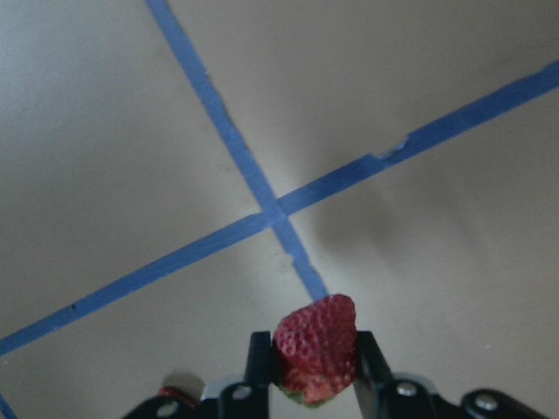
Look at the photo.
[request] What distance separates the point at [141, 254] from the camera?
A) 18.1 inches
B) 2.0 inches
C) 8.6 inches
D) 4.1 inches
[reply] C
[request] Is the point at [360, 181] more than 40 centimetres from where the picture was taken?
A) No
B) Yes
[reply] A
